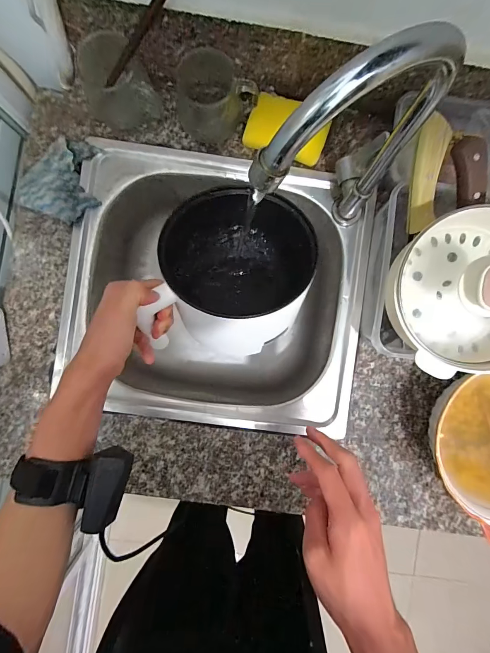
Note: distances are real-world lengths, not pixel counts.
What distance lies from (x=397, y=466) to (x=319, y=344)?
20.3 centimetres

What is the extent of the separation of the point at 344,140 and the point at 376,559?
19.40 inches

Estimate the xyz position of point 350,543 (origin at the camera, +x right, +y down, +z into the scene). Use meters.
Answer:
(0.082, 0.169, 0.253)

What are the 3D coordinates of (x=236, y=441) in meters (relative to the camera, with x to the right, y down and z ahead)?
(-0.012, 0.159, 0.447)

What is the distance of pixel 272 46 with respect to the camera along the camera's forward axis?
1.231 ft

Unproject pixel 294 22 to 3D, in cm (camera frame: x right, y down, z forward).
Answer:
(5.4, -33.3, 35.4)

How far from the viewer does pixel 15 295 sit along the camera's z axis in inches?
17.20

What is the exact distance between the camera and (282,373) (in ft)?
1.880

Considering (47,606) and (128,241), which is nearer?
(47,606)

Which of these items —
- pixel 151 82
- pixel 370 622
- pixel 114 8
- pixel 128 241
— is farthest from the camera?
pixel 128 241

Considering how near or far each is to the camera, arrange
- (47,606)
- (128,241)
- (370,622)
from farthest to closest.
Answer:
(128,241)
(47,606)
(370,622)

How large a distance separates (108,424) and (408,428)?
1.373 feet

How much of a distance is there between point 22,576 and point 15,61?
63.3 cm

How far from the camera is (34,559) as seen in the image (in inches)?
10.59

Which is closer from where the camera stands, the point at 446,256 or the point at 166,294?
the point at 166,294

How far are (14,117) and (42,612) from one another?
1.865ft

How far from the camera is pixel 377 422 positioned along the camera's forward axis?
455 millimetres

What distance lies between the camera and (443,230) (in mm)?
384

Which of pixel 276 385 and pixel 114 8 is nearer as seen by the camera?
pixel 114 8

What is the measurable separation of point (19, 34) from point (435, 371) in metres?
0.704

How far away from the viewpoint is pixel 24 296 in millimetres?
438

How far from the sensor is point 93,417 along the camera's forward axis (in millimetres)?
315

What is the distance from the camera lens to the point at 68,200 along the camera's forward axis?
1.369ft
